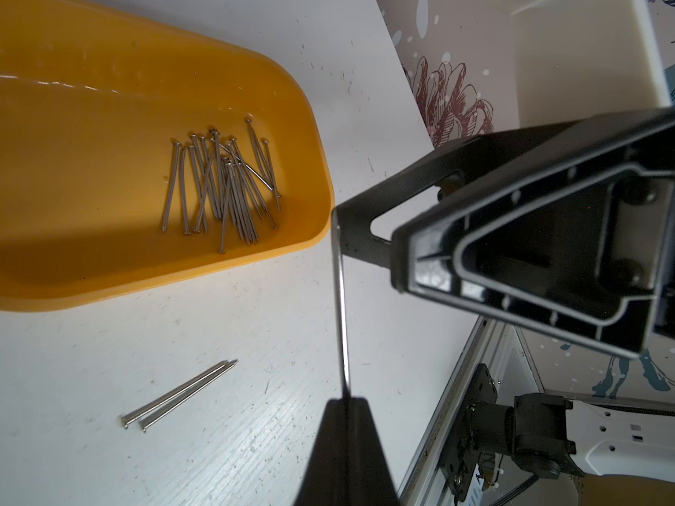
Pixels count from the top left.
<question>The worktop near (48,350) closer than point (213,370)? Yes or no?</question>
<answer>yes</answer>
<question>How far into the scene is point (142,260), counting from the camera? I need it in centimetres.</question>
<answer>~23.2 centimetres</answer>
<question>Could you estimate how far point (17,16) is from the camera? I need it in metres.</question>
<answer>~0.172 metres</answer>
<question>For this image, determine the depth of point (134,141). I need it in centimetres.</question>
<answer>~24.2 centimetres</answer>
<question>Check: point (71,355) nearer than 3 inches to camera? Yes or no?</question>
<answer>no</answer>
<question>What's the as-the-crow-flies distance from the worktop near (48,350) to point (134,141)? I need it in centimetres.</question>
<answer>~14.8 centimetres</answer>
